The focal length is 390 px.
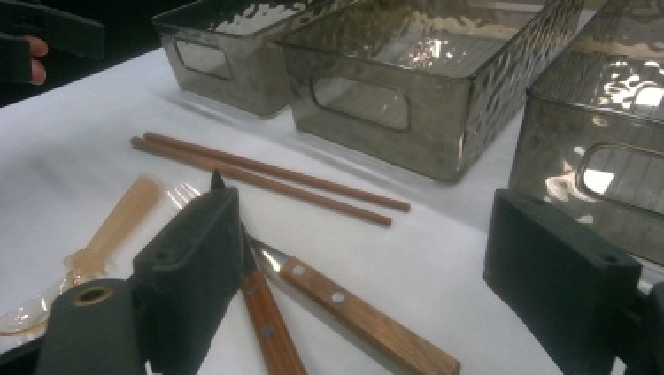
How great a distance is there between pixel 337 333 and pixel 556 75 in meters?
0.186

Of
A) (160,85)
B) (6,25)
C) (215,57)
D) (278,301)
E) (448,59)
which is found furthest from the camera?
(160,85)

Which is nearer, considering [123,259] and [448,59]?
[123,259]

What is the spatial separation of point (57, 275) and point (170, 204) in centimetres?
7.9

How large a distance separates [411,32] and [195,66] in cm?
23.4

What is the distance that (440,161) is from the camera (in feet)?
0.814

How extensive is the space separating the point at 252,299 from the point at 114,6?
0.567 meters

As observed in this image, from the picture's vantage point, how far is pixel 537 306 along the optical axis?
7.8 cm

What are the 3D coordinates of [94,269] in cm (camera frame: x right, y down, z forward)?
(-14.3, 5.0, 23.0)

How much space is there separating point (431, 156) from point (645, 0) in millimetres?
267

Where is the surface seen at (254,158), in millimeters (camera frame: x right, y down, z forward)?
(-62, -23, 307)

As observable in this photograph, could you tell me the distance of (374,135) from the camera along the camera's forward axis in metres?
0.273

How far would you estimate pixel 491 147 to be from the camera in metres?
0.283

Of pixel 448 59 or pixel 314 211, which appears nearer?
pixel 314 211

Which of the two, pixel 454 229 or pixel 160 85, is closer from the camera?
pixel 454 229

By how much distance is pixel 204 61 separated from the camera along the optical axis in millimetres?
359

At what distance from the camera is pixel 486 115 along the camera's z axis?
25.1cm

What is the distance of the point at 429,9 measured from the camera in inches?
17.12

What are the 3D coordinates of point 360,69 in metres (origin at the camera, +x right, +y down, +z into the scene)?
(0.018, -0.075, 0.245)

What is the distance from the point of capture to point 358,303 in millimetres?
184

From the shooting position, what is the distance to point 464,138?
9.34 inches

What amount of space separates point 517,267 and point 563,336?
0.055 feet

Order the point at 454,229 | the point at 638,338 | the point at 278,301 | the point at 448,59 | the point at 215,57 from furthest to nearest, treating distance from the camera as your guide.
the point at 448,59
the point at 215,57
the point at 454,229
the point at 278,301
the point at 638,338
